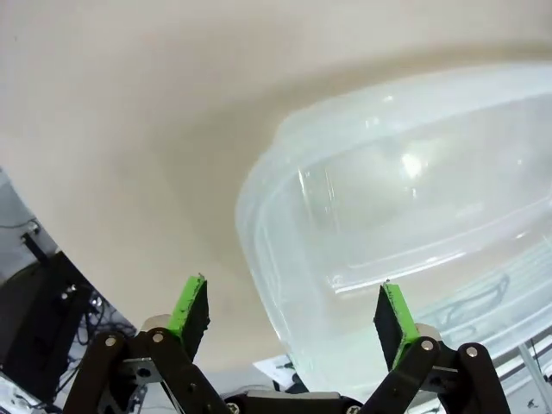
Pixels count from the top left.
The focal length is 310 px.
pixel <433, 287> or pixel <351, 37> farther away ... pixel <433, 287>
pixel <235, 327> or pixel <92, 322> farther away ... pixel <92, 322>
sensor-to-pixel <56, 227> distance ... 21.4 centimetres
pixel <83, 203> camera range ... 20.5 centimetres
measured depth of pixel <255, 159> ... 19.9 centimetres
